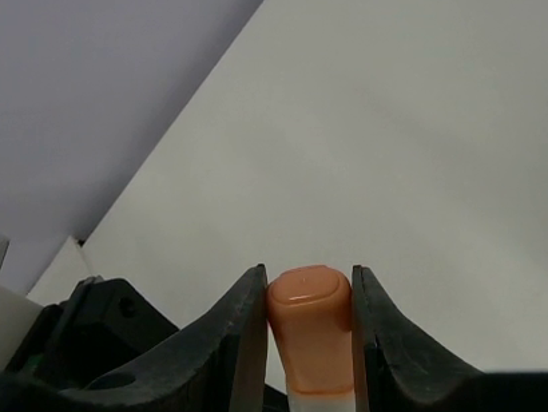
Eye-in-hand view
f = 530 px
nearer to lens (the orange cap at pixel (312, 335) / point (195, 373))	point (195, 373)
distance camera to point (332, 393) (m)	0.162
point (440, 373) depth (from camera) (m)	0.074
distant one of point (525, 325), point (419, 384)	point (525, 325)
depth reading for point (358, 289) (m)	0.122
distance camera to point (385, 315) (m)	0.104
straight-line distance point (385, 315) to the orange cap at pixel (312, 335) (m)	0.047
